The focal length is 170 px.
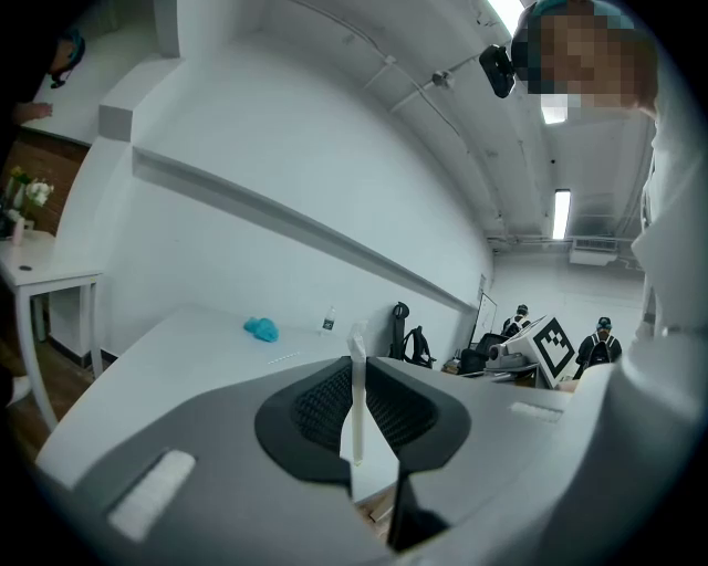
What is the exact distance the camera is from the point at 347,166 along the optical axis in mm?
1169

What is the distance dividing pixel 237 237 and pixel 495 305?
439.1cm

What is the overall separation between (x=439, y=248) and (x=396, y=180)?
0.990 meters

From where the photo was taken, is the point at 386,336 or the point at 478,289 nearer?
the point at 386,336

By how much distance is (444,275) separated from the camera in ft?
6.741

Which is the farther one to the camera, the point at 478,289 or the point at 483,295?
the point at 478,289

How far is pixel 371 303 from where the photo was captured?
157.8 cm

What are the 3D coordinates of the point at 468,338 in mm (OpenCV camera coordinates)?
(2472, 1290, 3155)

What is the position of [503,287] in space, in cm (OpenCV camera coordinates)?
(348.1, 18.0, 317.2)

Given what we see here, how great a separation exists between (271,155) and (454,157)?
2141 millimetres

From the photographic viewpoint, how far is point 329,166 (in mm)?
1088

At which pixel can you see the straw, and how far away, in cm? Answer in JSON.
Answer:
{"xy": [356, 389], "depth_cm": 10.4}

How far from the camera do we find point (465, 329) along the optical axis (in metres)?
3.015

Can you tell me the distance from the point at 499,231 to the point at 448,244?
1827 mm

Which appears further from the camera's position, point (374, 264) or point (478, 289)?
point (478, 289)

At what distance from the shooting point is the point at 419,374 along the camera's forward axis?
3.29 inches

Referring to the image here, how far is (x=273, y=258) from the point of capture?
1072 mm

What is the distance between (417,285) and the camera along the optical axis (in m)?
1.944
